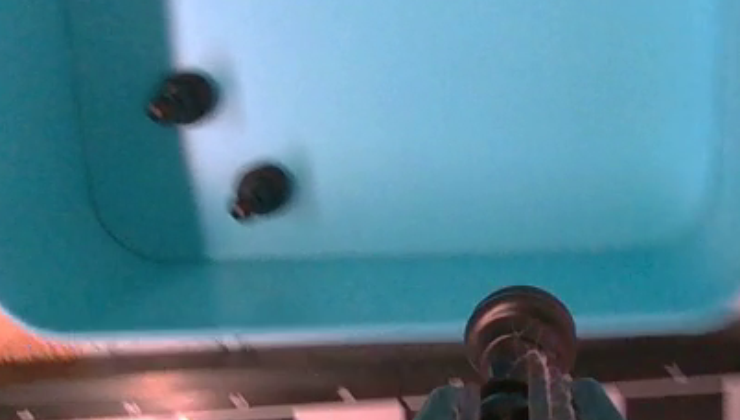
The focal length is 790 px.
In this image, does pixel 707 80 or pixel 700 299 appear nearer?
pixel 700 299

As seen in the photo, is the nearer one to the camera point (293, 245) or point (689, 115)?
point (689, 115)

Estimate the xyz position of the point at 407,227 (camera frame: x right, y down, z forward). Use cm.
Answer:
(1.2, 0.5, 23.9)

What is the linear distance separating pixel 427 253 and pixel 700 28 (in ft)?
0.34

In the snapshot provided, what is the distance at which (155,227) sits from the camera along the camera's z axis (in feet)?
0.82

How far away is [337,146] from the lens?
9.26 inches

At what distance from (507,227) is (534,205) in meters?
0.01

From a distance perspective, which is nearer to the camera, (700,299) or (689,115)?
(700,299)

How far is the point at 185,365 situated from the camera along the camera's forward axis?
0.25 meters

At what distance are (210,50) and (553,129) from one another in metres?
0.10

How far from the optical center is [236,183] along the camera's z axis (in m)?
0.24

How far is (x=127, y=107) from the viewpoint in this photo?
0.24 metres

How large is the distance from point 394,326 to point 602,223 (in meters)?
0.08

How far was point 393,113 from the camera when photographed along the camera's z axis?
23.0 centimetres

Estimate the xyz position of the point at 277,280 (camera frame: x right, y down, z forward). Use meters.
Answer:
(-0.025, 0.019, 0.230)

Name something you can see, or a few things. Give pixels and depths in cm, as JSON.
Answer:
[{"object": "teal tray", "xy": [369, 288], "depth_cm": 22.1}, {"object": "board", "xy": [275, 371], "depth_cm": 24.7}]

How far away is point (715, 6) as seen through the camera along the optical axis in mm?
205

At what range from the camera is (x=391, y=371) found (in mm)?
240
